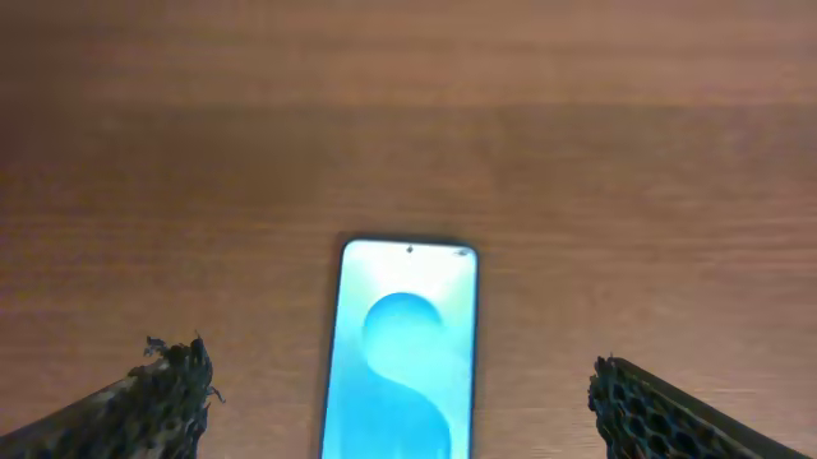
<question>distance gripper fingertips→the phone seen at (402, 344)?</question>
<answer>about 13.3 centimetres</answer>
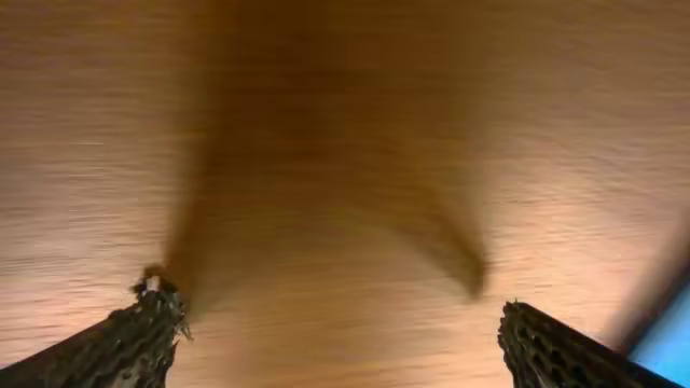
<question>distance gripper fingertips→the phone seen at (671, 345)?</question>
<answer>about 11.4 centimetres</answer>
